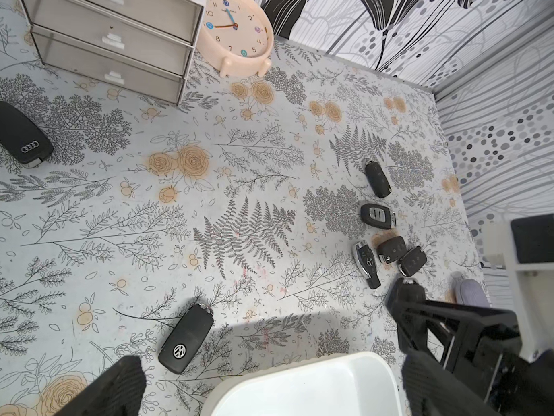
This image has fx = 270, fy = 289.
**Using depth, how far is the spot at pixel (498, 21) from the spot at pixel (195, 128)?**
67.1 centimetres

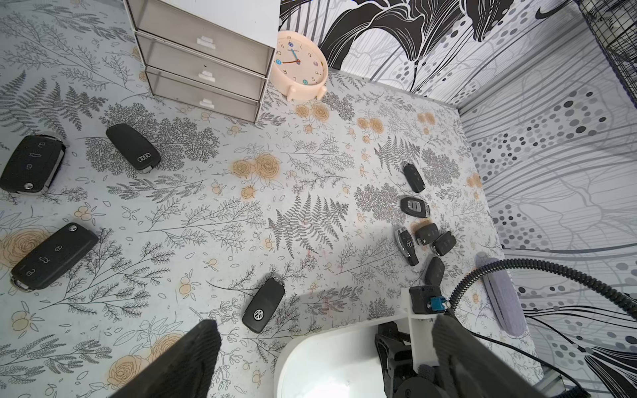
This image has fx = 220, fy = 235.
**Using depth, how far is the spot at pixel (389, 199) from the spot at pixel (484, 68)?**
49.8 centimetres

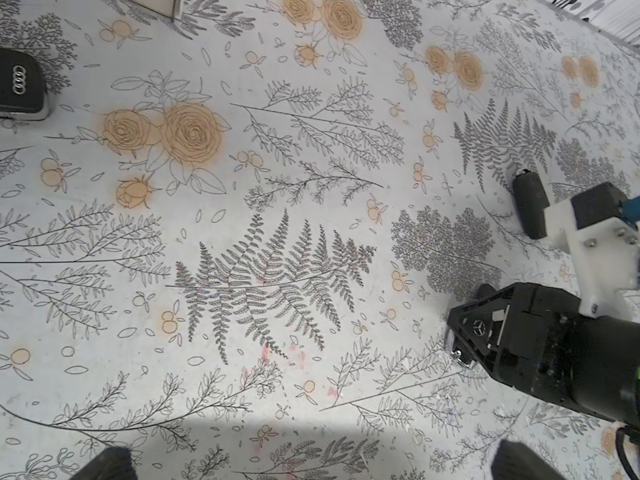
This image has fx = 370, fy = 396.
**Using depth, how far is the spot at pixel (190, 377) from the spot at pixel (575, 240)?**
28.0 centimetres

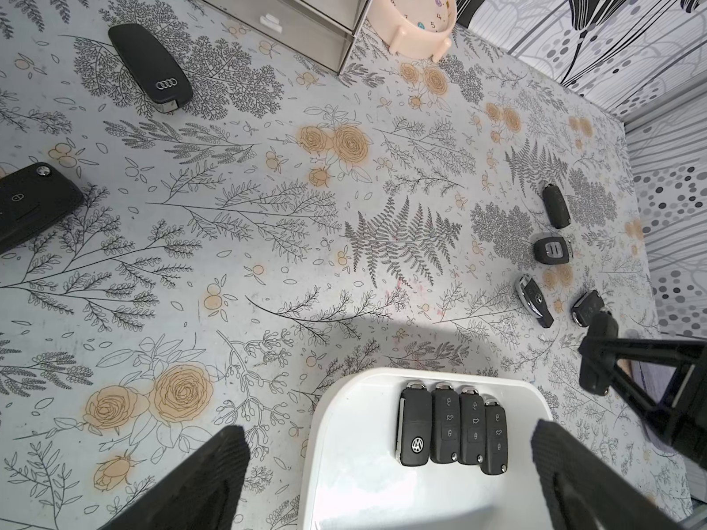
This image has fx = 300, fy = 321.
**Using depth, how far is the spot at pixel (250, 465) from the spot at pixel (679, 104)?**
94.1 centimetres

